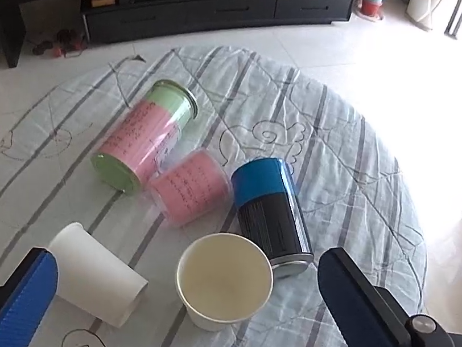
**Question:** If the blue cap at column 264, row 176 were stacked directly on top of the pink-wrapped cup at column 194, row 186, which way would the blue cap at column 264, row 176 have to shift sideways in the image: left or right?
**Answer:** Left.

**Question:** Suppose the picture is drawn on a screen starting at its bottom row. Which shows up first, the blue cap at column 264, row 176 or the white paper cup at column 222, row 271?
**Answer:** The white paper cup.

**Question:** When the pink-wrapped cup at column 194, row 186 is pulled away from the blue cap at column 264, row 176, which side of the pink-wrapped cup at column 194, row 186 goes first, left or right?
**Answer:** Left.

